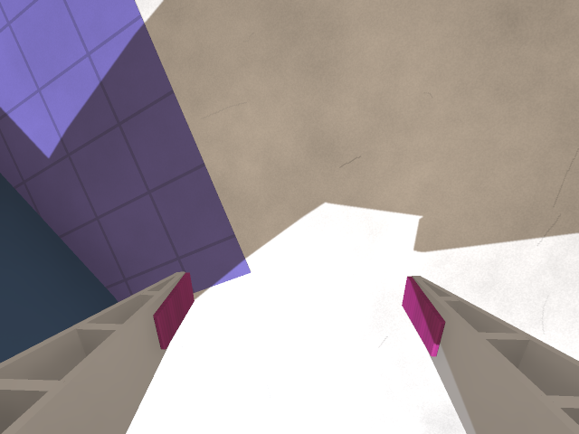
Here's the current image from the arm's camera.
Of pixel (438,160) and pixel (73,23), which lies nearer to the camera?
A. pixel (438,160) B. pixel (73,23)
A.
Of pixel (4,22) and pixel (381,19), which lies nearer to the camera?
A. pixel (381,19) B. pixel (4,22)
A.
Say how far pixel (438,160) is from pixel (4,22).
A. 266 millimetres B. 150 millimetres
A.
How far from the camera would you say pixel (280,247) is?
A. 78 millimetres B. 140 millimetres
B.
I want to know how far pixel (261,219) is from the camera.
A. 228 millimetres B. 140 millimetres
B.
